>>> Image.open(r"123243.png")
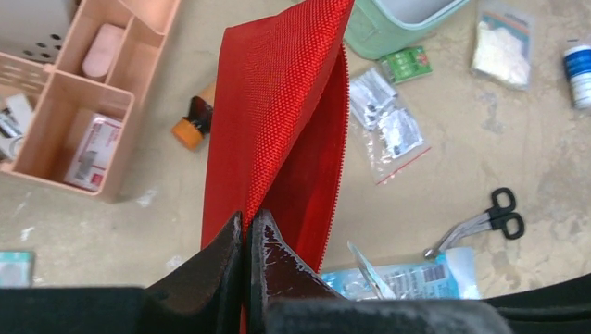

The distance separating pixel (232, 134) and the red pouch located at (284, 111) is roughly 31 mm.
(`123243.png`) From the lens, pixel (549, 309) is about 194 mm away.
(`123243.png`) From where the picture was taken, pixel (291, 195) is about 178 mm away.
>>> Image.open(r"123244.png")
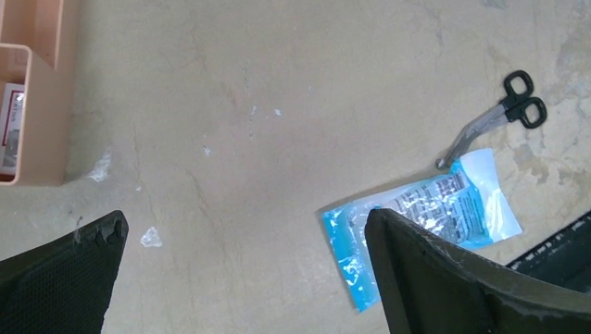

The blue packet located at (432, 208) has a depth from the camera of 367 mm.
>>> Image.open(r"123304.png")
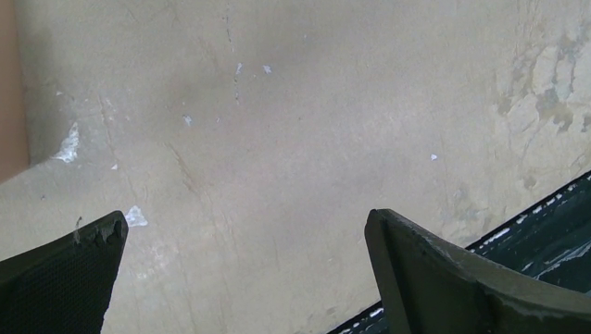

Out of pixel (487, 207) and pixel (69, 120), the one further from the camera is pixel (487, 207).
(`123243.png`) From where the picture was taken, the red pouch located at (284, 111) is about 131 mm away.
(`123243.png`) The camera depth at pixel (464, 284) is 440 mm.
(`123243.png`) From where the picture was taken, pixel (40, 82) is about 322 mm away.
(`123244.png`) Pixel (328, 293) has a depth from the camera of 356 mm.
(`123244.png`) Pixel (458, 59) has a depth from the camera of 407 mm.
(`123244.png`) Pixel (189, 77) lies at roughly 336 mm from the camera.
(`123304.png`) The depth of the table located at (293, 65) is 305 mm.
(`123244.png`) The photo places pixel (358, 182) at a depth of 370 mm.
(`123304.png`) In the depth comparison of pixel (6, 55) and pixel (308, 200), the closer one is pixel (6, 55).
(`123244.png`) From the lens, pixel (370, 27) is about 383 mm away.
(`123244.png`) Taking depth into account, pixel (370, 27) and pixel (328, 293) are 252 mm apart.
